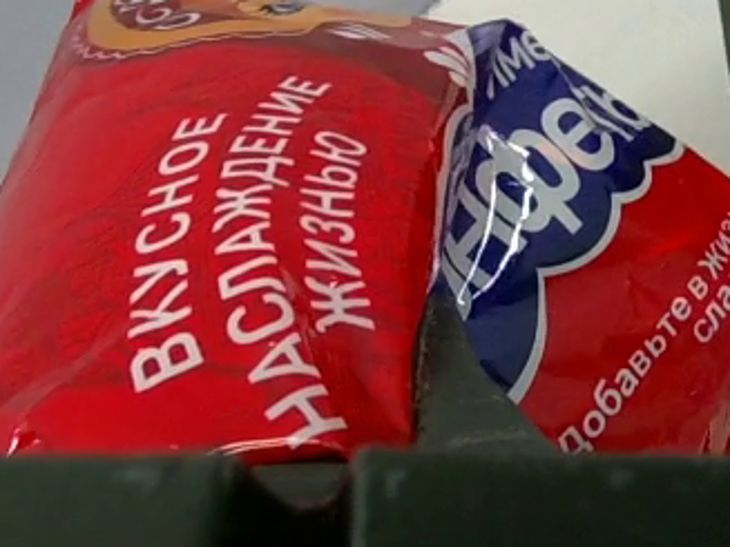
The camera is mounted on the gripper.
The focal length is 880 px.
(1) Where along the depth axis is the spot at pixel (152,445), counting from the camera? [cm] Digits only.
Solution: 8.6
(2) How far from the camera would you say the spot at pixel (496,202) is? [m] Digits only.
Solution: 0.143
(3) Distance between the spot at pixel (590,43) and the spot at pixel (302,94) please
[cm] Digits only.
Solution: 47.5
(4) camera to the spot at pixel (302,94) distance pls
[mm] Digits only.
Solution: 119
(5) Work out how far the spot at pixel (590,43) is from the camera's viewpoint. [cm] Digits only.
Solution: 55.0
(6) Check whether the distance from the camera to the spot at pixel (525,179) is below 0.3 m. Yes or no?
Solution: Yes
